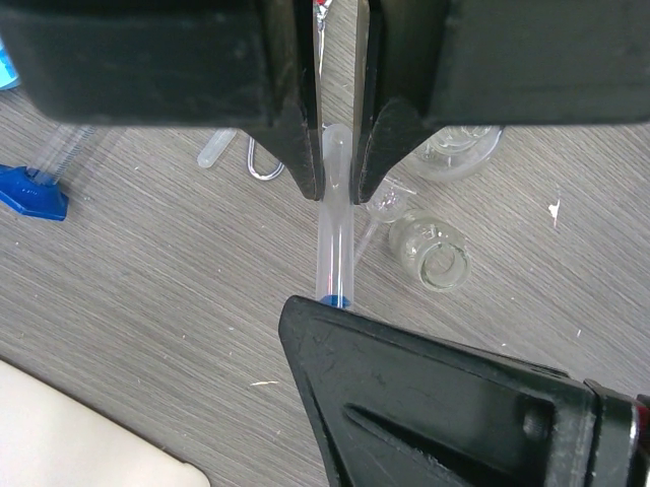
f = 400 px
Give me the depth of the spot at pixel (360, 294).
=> 343mm
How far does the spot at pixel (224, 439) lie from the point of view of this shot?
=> 378mm
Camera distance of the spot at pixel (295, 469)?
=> 390mm
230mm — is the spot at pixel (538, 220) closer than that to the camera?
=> no
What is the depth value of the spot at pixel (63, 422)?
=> 329mm
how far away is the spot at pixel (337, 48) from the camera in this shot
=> 290mm
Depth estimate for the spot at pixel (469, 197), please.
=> 324mm
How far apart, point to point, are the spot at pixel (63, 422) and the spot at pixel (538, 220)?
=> 431mm
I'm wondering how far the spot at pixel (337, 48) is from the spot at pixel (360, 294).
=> 195mm
